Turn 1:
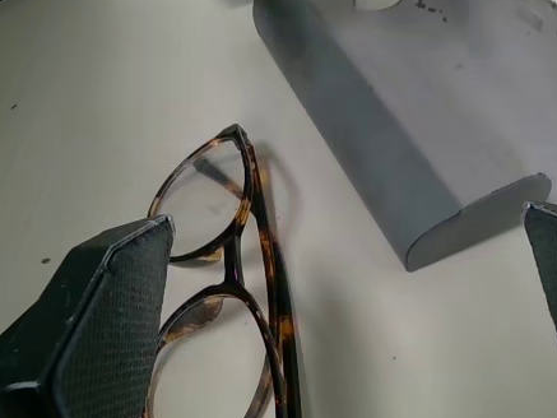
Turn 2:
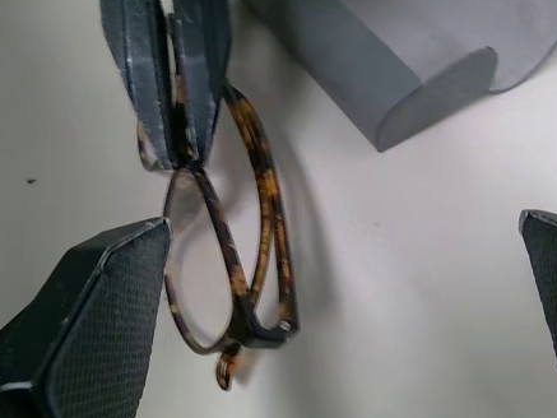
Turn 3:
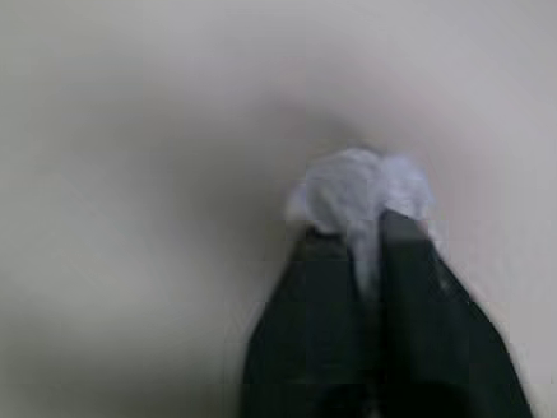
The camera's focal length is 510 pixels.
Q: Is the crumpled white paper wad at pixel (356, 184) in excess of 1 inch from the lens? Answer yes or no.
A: Yes
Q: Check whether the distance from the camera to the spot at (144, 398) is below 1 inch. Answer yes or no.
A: No
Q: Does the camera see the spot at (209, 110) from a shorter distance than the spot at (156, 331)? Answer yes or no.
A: No
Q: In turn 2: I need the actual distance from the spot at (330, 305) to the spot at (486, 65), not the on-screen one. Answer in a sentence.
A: I get 5 inches.
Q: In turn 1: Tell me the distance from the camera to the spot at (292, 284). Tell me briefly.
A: Close to 7 inches.
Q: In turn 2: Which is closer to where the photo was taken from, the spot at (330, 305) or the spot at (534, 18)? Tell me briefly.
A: Should be the spot at (330, 305).
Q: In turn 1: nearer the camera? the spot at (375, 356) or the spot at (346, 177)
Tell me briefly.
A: The spot at (375, 356), by the look of it.
